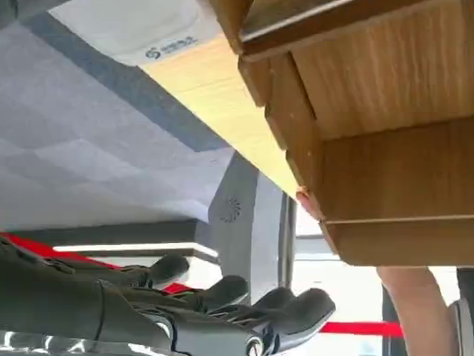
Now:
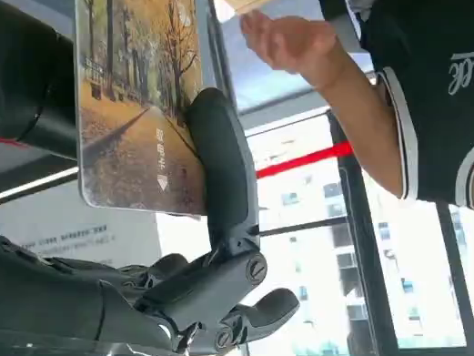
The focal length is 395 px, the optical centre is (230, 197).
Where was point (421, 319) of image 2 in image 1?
out of view
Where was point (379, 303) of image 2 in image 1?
out of view
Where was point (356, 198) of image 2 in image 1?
out of view
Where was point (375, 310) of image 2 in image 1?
out of view
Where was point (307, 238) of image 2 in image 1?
out of view
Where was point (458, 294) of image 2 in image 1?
out of view
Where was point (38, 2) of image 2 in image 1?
[141, 112]
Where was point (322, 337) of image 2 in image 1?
out of view
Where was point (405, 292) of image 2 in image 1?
out of view
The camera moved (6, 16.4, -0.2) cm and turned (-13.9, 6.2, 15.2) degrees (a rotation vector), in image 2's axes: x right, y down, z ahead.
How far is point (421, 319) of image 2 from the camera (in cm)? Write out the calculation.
Match in image 1: out of view, so can't triangulate
Depth by eye ≈ 328.4 cm
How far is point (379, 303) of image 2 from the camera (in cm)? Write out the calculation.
Match in image 1: out of view, so can't triangulate
Depth by eye ≈ 340.6 cm
